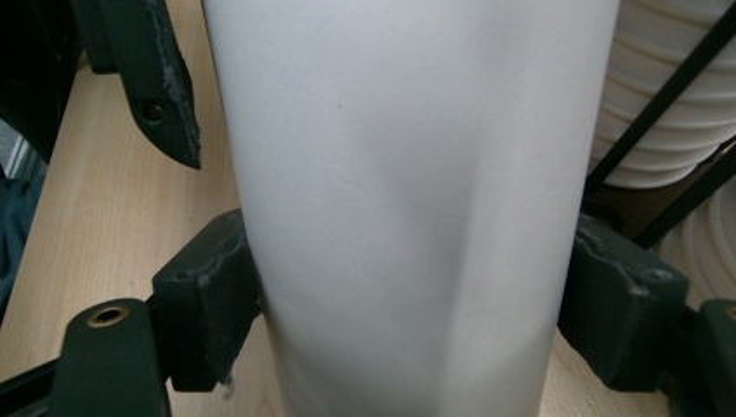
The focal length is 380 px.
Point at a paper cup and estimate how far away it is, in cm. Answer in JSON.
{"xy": [408, 209], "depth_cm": 5.4}
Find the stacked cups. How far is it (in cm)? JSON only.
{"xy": [639, 91], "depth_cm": 14.2}
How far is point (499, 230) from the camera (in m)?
0.06
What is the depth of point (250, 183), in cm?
6.5
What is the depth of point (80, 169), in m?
0.23
